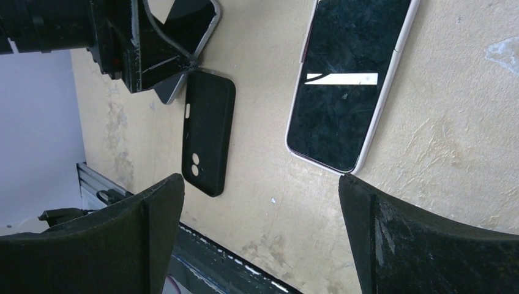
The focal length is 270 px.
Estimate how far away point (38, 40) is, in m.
0.21
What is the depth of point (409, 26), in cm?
17.5
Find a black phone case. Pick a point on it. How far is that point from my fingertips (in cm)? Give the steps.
Where the fingertips would meet: pixel (261, 178), depth ≈ 15.0 cm
Black phone case: pixel (211, 89), depth ≈ 31.4 cm
Ahead = object depth − fingertip depth = 31.4 − 15.0 = 16.4 cm
Right of the fingertips ≈ -6.1 cm
Down from the fingertips ≈ -8.9 cm
Distance = √(ahead² + right² + down²) = √(16.4² + (-6.1)² + (-8.9)²) = 19.6 cm
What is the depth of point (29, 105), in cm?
57.6
